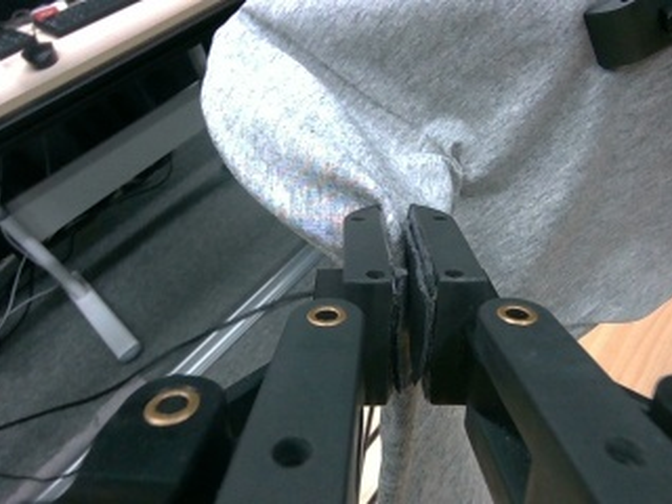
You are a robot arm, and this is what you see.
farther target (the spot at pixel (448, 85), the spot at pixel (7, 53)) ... the spot at pixel (7, 53)
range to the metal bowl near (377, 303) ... metal bowl not visible
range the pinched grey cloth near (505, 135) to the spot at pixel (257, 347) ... 119.3 centimeters
